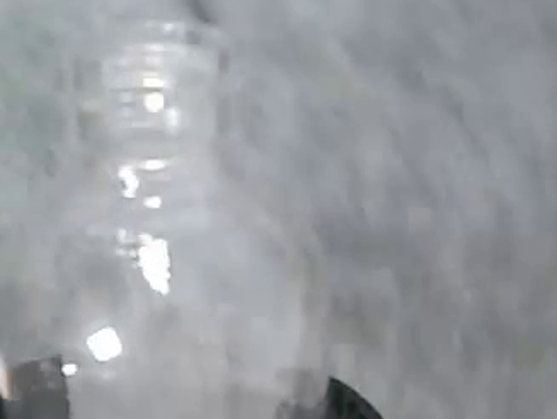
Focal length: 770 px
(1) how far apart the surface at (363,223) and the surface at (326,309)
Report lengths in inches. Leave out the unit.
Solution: 0.9
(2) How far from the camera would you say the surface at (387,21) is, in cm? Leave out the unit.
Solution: 16.9
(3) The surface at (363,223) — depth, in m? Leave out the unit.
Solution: 0.185
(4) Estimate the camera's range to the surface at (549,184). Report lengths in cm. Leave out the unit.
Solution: 18.5
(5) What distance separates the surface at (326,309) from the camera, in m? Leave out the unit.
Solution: 0.191
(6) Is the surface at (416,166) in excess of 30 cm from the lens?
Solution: No.
